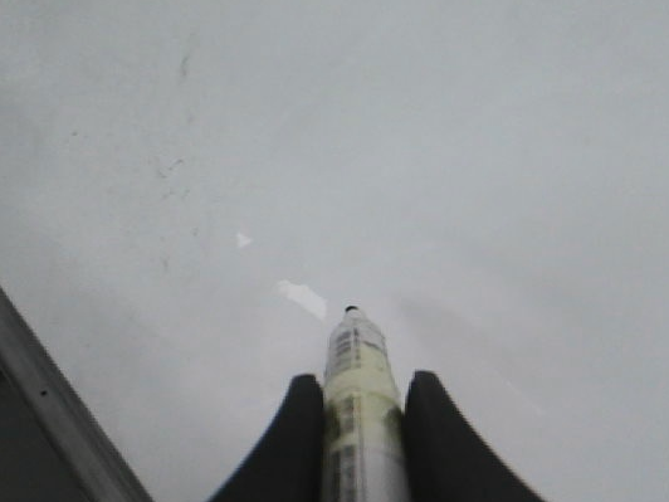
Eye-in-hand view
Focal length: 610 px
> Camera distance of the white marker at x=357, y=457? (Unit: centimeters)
Somewhere near 8.6 centimeters.
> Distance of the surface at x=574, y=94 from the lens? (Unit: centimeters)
About 21.5 centimeters.
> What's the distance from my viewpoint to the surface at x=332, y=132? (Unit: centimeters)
Somewhere near 25.9 centimeters.
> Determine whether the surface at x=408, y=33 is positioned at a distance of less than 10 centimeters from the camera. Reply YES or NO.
NO
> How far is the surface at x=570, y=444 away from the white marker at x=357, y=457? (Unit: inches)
It comes to 5.1 inches.
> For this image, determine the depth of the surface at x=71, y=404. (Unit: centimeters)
Its depth is about 28.1 centimeters.
